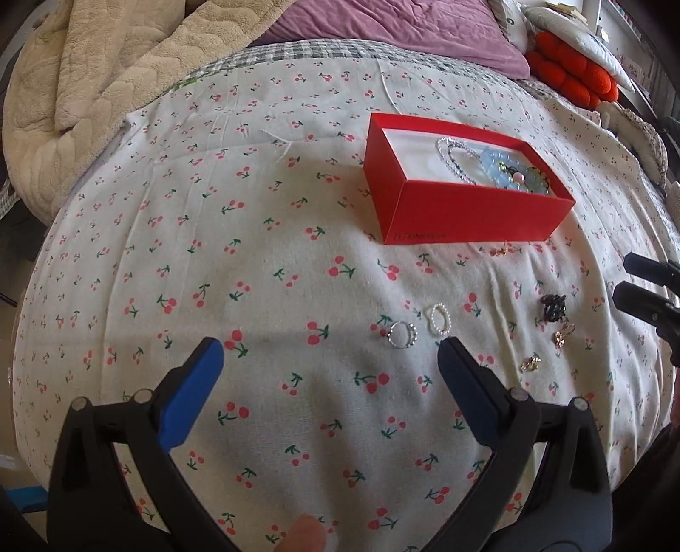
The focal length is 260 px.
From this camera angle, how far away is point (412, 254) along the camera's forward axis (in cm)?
17.8

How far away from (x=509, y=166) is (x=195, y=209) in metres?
0.28

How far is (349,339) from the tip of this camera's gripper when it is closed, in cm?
1.7

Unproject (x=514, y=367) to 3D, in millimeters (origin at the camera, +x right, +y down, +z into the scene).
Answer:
(125, 67, 133)

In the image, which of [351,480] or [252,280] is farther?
[252,280]

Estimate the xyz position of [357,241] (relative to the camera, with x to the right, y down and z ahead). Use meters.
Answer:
(0.019, -0.017, 0.173)

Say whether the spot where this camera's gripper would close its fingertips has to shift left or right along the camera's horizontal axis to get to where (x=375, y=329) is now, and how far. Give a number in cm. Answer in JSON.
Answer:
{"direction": "right", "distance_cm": 2.7}

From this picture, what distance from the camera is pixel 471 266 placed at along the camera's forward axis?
0.557ft

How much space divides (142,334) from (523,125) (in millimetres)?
549

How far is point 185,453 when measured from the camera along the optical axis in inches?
4.09

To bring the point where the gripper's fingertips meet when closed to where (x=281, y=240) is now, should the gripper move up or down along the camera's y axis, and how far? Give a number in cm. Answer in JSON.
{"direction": "up", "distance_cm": 5.3}

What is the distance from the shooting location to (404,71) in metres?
0.30

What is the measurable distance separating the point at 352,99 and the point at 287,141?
0.13m

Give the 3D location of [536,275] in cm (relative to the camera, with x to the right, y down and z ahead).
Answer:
(17.3, 0.7, 16.8)

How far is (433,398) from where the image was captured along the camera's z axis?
4.97 inches

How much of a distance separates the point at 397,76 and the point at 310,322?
0.36 metres

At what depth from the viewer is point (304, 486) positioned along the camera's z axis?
98mm

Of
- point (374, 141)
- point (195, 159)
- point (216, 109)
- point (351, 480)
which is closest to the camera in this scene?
point (351, 480)

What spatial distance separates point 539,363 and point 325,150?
0.829 ft

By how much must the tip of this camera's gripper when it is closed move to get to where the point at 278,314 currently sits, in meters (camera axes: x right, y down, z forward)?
(-0.029, -0.008, 0.017)

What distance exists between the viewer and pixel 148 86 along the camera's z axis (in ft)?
0.93

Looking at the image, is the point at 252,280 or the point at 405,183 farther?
the point at 252,280

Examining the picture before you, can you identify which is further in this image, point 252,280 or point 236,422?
point 252,280

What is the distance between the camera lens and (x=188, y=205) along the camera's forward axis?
19.7 cm

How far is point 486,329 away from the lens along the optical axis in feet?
0.49

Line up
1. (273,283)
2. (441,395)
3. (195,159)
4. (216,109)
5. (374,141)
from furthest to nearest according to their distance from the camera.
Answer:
(216,109) → (195,159) → (374,141) → (273,283) → (441,395)

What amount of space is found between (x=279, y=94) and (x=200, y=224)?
22.4 centimetres
